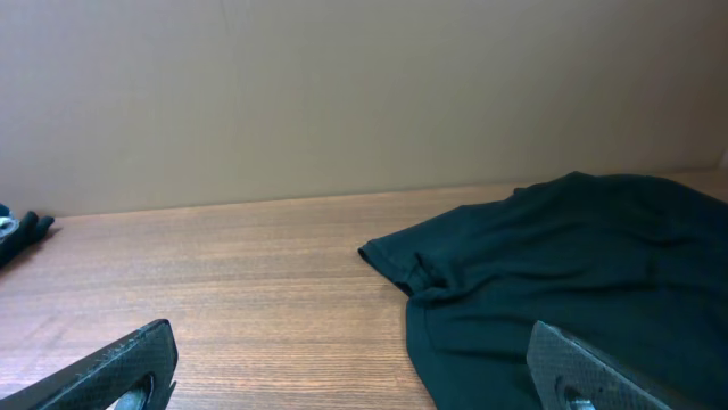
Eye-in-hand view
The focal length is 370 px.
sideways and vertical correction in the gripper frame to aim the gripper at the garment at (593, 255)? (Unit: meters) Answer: Shift 0.253 meters right and 0.147 meters down.
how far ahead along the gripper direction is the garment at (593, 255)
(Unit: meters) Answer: Roughly 0.272 meters ahead of the tips.
